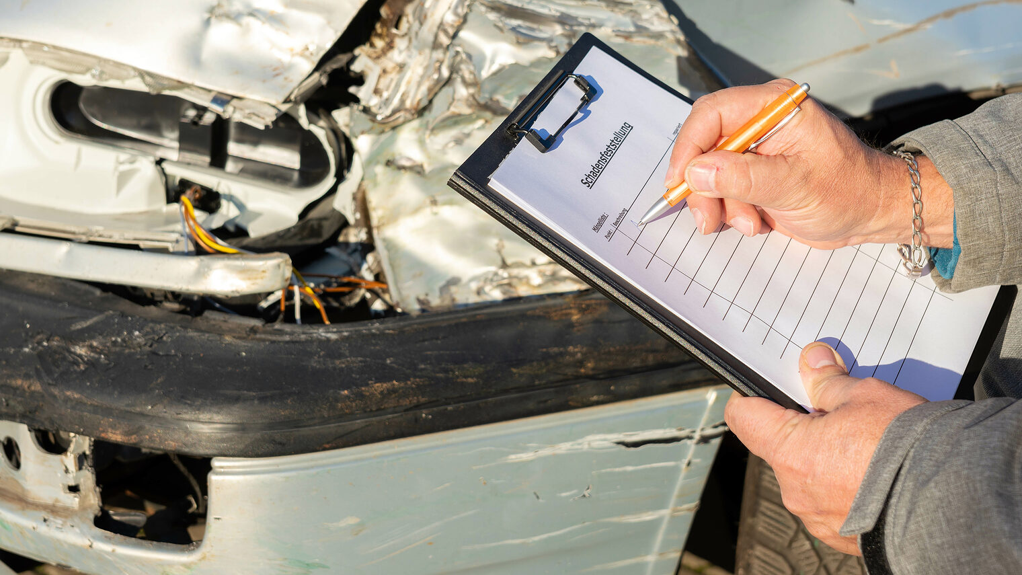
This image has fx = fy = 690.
<question>How far back from the lens is the black clipboard at pixel <603, 274>?
(A) 0.624 m
(B) 0.356 m</question>
<answer>B</answer>
<question>Along the camera's depth axis, how much farther is the spot at pixel <955, 77> than the white paper form at pixel <727, 261>?
(A) 0.731 m
(B) 0.393 m
(C) 0.114 m
(D) 0.212 m</question>
<answer>D</answer>
<question>The orange ballpoint pen at pixel <742, 141> is less than 0.8 m from camera, true?
(A) Yes
(B) No</question>
<answer>A</answer>
<question>I'd like the distance from the camera to the exposed wire bundle at pixel <225, 247>.
(A) 0.168 m
(B) 0.096 m
(C) 0.296 m
(D) 0.519 m</question>
<answer>D</answer>
<question>How far off is the spot at pixel <948, 6> from whoever took this picture?
(A) 0.396 m
(B) 0.597 m</question>
<answer>B</answer>
<question>I'd like the distance from the camera to the spot at pixel <237, 84>.
(A) 0.309 m
(B) 0.483 m</question>
<answer>B</answer>
<question>In the actual world, the exposed wire bundle at pixel <225, 247> is how far from the spot at pixel <948, 6>?
(A) 0.631 m
(B) 1.317 m</question>
<answer>A</answer>
<question>From the camera, how far is the spot at pixel <823, 487>?
(A) 0.348 m
(B) 0.199 m</question>
<answer>A</answer>
